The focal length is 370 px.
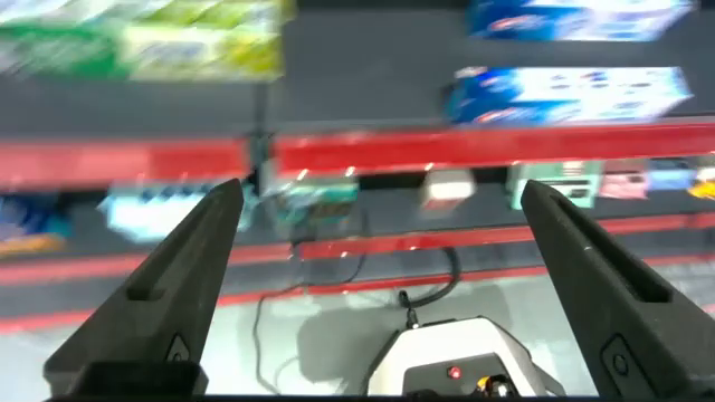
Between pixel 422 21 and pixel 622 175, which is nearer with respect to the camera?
pixel 422 21

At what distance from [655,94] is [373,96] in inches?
9.60

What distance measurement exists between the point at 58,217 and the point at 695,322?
2.637 ft

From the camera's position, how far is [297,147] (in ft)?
1.024

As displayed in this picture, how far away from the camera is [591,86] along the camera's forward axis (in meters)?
0.311

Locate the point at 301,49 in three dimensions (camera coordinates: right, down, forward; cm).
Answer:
(-5.4, -14.6, 33.6)

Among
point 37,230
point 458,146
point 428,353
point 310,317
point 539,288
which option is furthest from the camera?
point 539,288

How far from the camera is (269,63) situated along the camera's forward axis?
0.302 m

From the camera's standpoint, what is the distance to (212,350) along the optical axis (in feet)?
3.564

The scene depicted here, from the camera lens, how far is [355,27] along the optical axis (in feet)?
1.157

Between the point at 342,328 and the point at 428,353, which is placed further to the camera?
the point at 342,328

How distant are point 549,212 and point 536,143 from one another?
0.268 metres

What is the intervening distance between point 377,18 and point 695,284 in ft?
5.187

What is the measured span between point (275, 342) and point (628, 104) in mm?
1062

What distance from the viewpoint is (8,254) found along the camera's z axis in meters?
0.610

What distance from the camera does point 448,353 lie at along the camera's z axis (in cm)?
97.0

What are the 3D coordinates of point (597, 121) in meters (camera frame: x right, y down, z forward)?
(0.219, -0.080, 0.336)

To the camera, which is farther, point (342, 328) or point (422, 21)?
point (342, 328)

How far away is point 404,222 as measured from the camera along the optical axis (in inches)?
28.38

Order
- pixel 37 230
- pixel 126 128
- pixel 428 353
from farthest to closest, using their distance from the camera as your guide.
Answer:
pixel 428 353 > pixel 37 230 > pixel 126 128

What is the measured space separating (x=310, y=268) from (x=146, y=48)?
0.820 m

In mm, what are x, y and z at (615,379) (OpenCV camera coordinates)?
(58, 39, 83)

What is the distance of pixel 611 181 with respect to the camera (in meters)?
0.765
